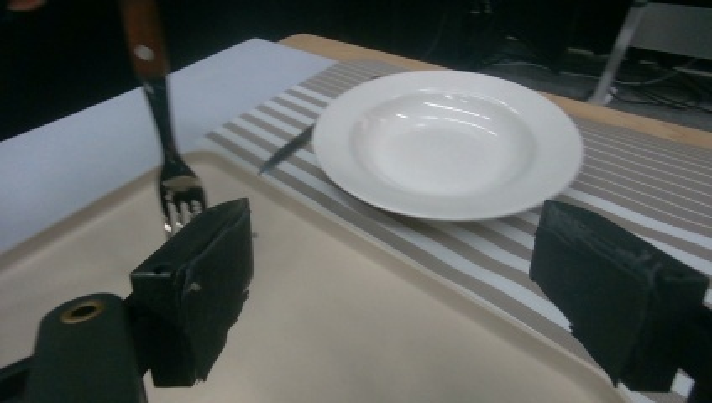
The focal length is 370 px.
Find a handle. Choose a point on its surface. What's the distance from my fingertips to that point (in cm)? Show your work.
Where the fingertips would meet: at (384, 222), depth ≈ 11.2 cm
Handle: at (146, 31), depth ≈ 15.2 cm
Forward = object depth - fingertip depth = 15.2 - 11.2 = 4.0 cm
Right of the fingertips ≈ -9.6 cm
Down from the fingertips ≈ -7.8 cm
Total distance = √(forward² + right² + down²) = √(4.0² + (-9.6)² + (-7.8)²) = 13.0 cm
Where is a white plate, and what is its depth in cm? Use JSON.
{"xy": [445, 145], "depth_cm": 33.1}
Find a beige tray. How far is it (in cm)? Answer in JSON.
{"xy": [355, 331], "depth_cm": 21.3}
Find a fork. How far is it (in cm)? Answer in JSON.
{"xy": [182, 195], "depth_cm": 18.8}
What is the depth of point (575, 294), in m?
0.08
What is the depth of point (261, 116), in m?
0.41
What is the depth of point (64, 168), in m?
0.36
